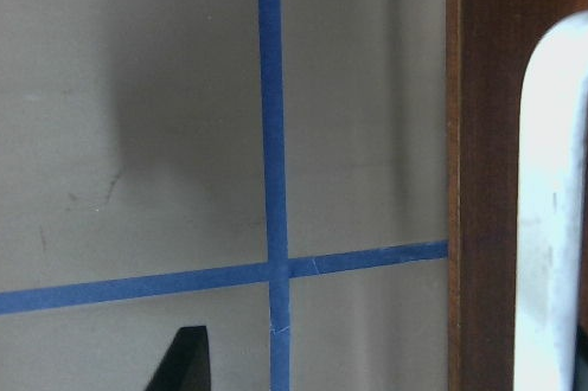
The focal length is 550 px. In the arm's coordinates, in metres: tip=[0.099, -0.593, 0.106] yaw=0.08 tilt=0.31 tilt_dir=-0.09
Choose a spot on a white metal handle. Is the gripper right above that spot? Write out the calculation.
White metal handle: pixel (569, 56)
Where the gripper would land: (287, 223)
Error right in the image ~ 0.035 m
Error up in the image ~ 0.079 m
Image right, in the arm's axes = (cos(yaw), sin(yaw)) = (cos(0.08), sin(0.08)) = (0.997, 0.080)
Image up, in the arm's axes = (-sin(yaw), cos(yaw)) = (-0.080, 0.997)
Move = error right * image right + error up * image up = 0.035 * (0.997, 0.080) + 0.079 * (-0.080, 0.997) = (0.029, 0.082) m
New position = tip + move = (0.099, -0.593) + (0.029, 0.082) = (0.128, -0.511) m
Distance to move = sqrt(0.029**2 + 0.082**2) = 0.087 m
Lined up (within 0.02 m)? 0.087 >= 0.02, so no
